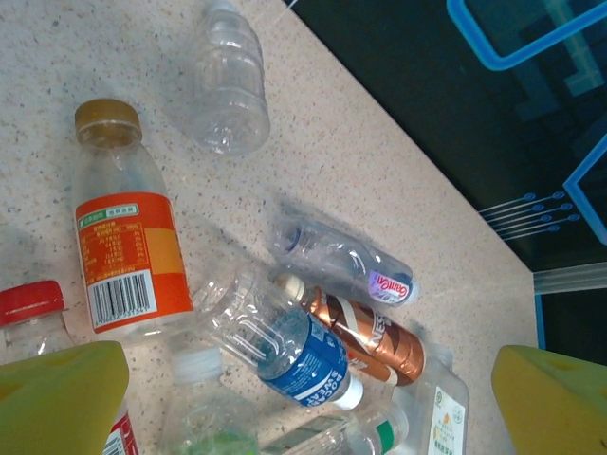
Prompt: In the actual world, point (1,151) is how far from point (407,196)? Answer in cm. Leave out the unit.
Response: 45.7

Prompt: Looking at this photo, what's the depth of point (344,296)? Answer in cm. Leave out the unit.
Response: 35.5

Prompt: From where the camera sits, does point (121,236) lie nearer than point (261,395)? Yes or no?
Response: yes

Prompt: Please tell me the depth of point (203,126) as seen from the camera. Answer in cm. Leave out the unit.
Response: 27.0

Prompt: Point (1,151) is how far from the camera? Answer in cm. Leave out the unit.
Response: 22.7

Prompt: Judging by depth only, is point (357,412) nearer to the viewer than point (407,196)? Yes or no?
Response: yes

